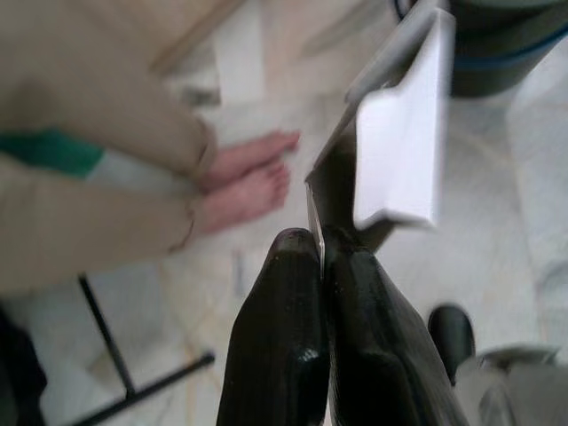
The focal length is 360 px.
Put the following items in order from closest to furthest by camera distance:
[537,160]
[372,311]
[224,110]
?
[372,311] → [537,160] → [224,110]

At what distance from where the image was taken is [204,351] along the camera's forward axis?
29.39 inches

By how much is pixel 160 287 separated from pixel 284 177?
0.371m

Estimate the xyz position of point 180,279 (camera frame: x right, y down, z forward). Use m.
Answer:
(-0.229, 0.144, 0.785)

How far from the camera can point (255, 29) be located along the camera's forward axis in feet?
2.688

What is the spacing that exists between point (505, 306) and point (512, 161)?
249 millimetres

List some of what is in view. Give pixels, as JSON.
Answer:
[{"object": "white folded card", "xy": [398, 151]}]

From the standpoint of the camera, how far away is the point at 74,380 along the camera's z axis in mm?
832

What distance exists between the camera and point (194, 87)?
32.92 inches

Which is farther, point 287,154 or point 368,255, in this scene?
point 287,154

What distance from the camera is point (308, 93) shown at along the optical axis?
753mm

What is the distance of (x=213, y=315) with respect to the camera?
0.750m

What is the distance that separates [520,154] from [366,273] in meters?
0.692

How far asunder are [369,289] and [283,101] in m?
0.743

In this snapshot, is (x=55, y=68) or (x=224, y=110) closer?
(x=55, y=68)

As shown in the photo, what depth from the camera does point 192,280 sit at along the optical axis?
2.545 feet

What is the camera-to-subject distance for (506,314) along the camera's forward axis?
0.590 m

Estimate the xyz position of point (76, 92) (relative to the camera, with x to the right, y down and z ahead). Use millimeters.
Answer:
(-235, -135, 403)
